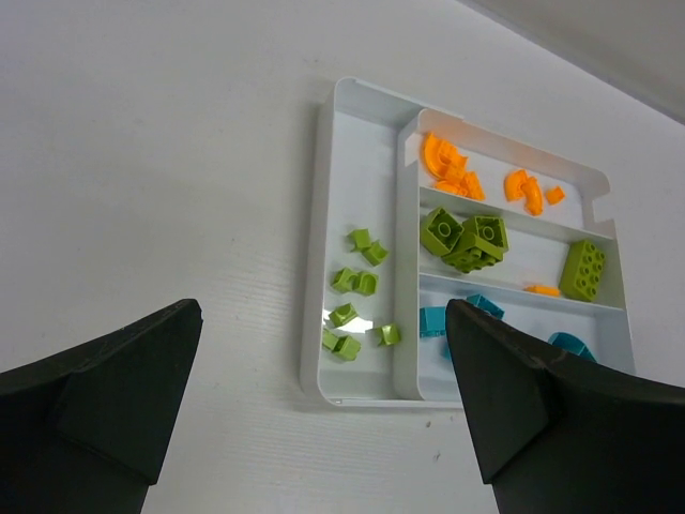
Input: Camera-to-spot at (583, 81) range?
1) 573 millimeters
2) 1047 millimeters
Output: 1
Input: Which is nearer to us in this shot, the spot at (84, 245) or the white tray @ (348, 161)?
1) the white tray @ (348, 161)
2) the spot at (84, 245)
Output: 2
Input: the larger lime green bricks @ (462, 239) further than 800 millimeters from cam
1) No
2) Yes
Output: 1
